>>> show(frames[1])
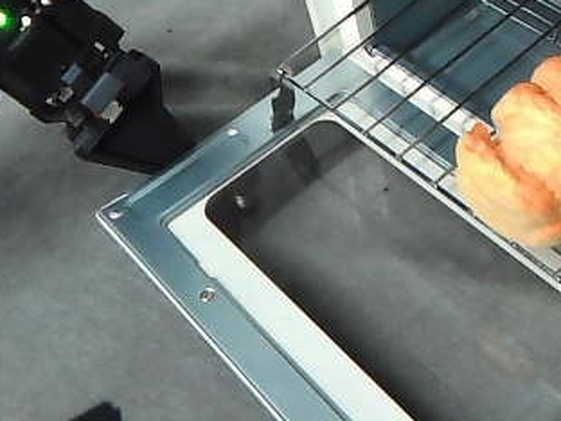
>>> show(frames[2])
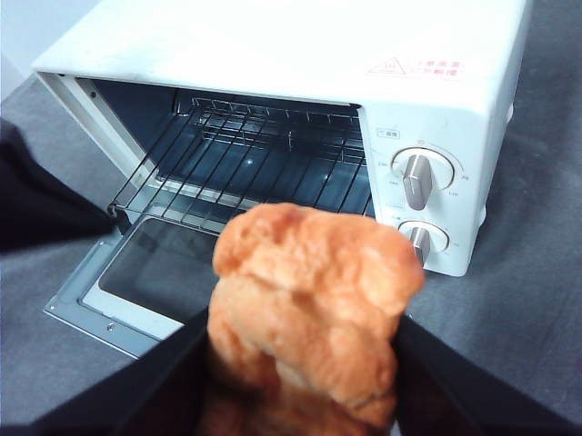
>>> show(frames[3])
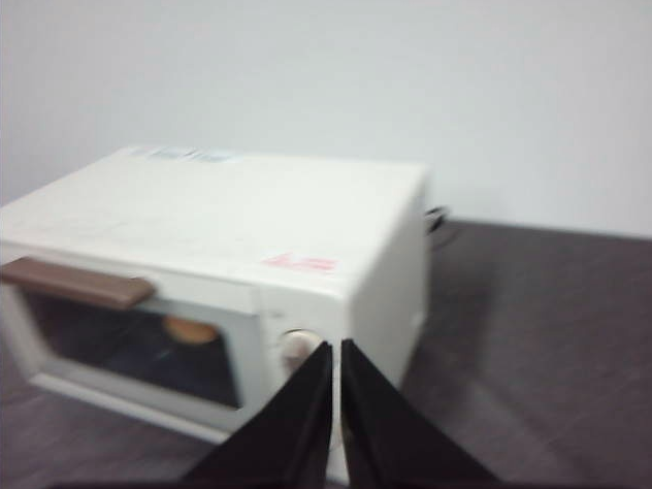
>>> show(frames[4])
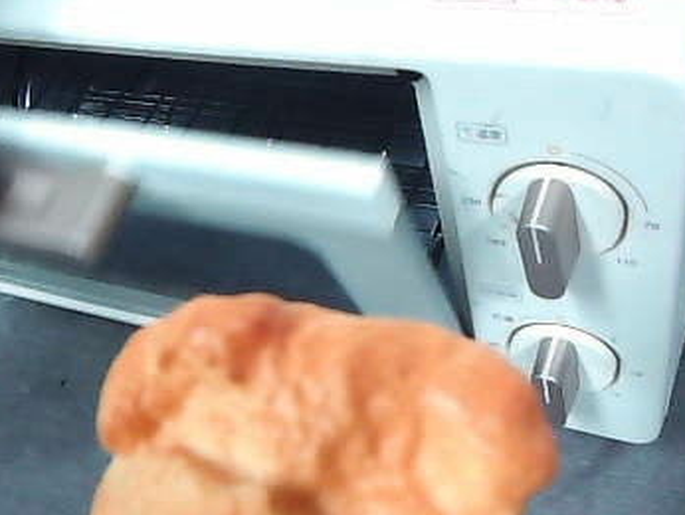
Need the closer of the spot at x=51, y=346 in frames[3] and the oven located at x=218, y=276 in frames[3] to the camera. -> The oven located at x=218, y=276 in frames[3]
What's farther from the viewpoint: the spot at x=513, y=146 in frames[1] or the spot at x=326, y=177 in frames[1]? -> The spot at x=326, y=177 in frames[1]
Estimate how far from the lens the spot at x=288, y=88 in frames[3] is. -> 740 mm
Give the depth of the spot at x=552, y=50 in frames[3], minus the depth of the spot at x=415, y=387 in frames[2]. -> 501 mm
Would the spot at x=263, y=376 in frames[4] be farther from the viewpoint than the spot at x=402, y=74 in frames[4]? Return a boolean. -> False
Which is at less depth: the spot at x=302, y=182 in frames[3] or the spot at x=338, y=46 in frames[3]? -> The spot at x=302, y=182 in frames[3]
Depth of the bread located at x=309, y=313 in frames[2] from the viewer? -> 92 mm
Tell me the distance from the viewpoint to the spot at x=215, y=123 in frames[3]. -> 816 mm
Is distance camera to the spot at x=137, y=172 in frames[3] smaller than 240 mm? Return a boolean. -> False
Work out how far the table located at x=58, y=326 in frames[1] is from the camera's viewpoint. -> 461 mm
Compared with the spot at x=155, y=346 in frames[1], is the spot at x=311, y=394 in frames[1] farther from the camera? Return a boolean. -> False
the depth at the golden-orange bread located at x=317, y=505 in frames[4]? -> 93 mm
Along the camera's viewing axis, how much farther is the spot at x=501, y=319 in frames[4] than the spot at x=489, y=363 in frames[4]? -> 199 mm
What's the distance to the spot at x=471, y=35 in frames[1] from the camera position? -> 464 mm
